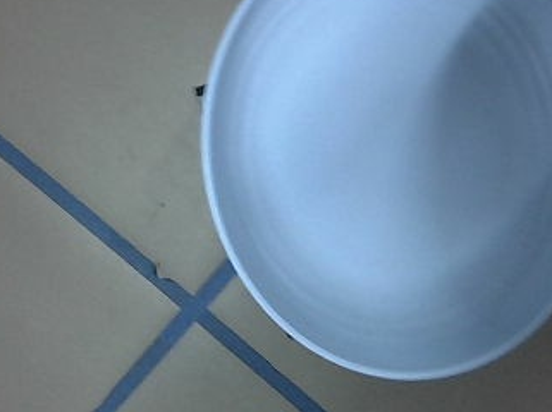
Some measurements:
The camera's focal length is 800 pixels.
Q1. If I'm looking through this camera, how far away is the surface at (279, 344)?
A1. 43.5 centimeters from the camera.

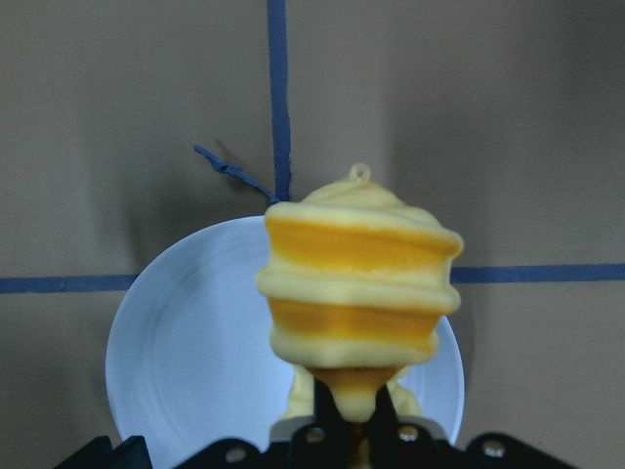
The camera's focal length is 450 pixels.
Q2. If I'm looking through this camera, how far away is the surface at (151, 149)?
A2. 25.9 centimeters from the camera.

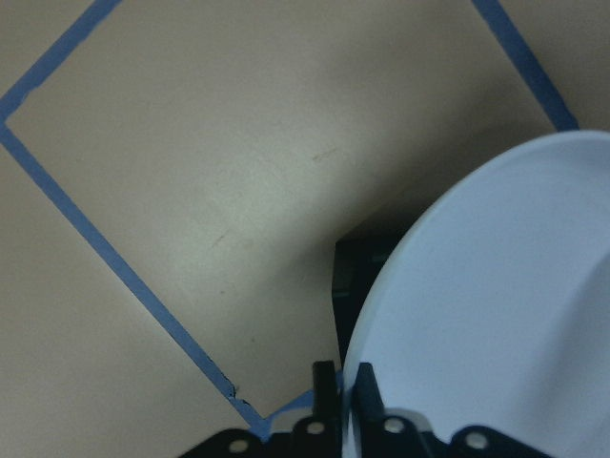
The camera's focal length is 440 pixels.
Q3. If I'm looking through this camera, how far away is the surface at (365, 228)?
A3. 23.8 centimeters from the camera.

